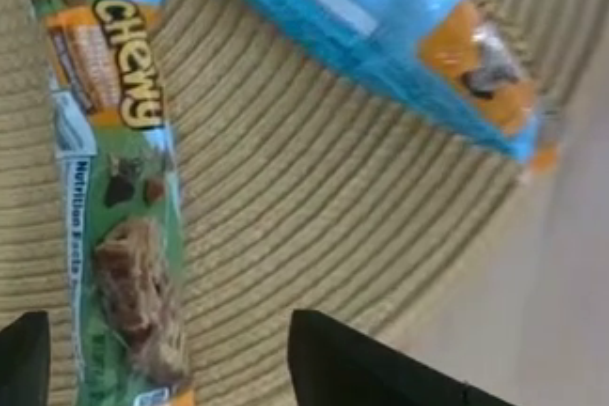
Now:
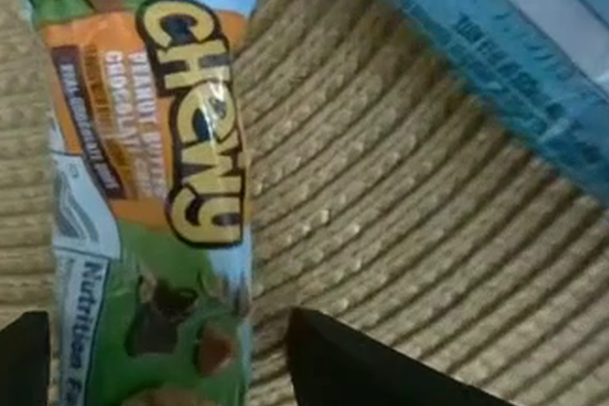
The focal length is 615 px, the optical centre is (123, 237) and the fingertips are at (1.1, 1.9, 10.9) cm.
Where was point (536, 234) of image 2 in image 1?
[351, 122]
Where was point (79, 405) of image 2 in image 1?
[80, 247]
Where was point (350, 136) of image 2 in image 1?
[230, 74]
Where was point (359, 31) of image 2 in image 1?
[226, 13]
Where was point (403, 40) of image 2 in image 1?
[252, 17]
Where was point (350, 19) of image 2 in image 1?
[220, 7]
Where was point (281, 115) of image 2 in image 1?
[187, 66]
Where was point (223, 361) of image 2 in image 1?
[160, 196]
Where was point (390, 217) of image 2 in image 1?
[261, 121]
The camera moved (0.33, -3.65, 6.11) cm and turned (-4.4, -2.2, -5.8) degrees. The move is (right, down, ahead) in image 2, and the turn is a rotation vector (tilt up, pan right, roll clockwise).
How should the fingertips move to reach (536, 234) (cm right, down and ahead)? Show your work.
Match in image 1: (351, 122)
Lens distortion: small
Without the rotation = (351, 122) rotated by (4.4, 2.2, 5.8) degrees = (396, 96)
Shift in x = 396 − 536 = -140 px
Pixels from centre = 396 − 123 = 273 px
Depth = (focal length × move right − pixels from centre × move ahead) / shift = (615 × 0.33 − 273 × 6.11) / (-140) = (202.95 − 1668.03) / (-140) = -1465.08 / (-140) = 10.5 cm
Right of the camera = (x − centre x) × depth / focal length = (536 − 123) × 10.5 / 615 = 7.1 cm
Down from the camera = (y − centre y) × depth / focal length = (234 − 237) × 10.5 / 615 = -0.1 cm
From the fingertips = (right, down, depth) − fingertips = (7.1, -0.1, 10.5) − (1.1, 1.9, 10.9) = (6.0, -2.0, -0.4) cm
Between the fingers? no
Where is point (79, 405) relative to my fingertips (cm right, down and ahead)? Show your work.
Match in image 1: (80, 247)
Lens distortion: small
Without the rotation = (80, 247) rotated by (4.4, 2.2, 5.8) degrees = (105, 197)
Shift in y = 197 − 405 = -208 px
Pixels from centre = 197 − 237 = -40 px
Depth = (focal length × move down − pixels from centre × move ahead) / shift = (615 × (-3.65) − (-40) × 6.11) / (-208) = (-2244.75 − (-244.4)) / (-208) = -2000.35 / (-208) = 9.6 cm
Right of the camera = (x − centre x) × depth / focal length = (79 − 123) × 9.6 / 615 = -0.7 cm
Down from the camera = (y − centre y) × depth / focal length = (405 − 237) × 9.6 / 615 = 2.6 cm
From the fingertips = (right, down, depth) − fingertips = (-0.7, 2.6, 9.6) − (1.1, 1.9, 10.9) = (-1.8, 0.7, -1.3) cm
Between the fingers? yes
